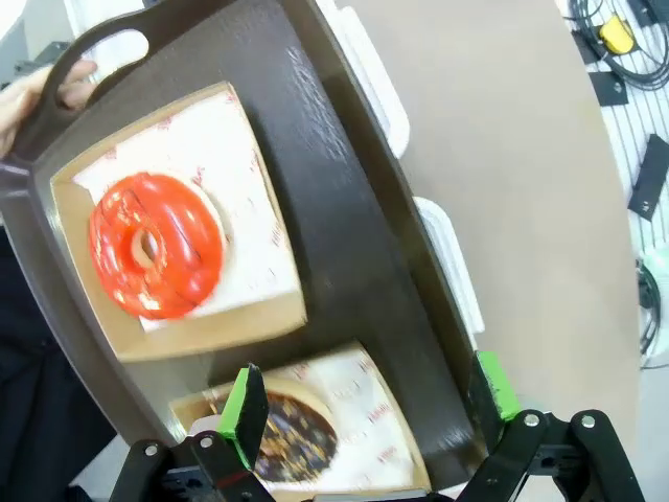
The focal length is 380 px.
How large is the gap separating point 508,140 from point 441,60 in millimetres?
119

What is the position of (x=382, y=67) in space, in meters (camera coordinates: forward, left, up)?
(0.360, -0.050, 0.197)

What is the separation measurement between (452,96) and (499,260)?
200 mm

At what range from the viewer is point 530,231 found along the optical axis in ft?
1.354

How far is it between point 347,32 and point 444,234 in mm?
243

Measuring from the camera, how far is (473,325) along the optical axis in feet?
1.390

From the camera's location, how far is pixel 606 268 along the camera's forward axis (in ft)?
1.348

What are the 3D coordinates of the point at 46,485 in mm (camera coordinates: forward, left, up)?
(335, 392, -313)

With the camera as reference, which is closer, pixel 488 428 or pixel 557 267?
pixel 488 428

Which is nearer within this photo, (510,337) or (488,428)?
(488,428)

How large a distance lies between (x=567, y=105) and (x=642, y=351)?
20.07 inches

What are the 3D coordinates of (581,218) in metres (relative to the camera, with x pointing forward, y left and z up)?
(0.400, -0.308, 0.047)

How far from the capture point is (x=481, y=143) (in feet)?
1.292

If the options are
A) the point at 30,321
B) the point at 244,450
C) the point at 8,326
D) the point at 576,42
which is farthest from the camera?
the point at 576,42

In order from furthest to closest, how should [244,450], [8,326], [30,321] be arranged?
1. [30,321]
2. [8,326]
3. [244,450]

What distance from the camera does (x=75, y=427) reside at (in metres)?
0.413

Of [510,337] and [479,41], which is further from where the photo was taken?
[510,337]

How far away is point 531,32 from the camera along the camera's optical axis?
1.146ft

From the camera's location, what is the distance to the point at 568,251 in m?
0.412

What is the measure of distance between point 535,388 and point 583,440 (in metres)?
0.469

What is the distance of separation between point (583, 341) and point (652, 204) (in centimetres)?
30.0

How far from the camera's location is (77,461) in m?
0.408

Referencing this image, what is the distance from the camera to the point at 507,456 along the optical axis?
0.077m
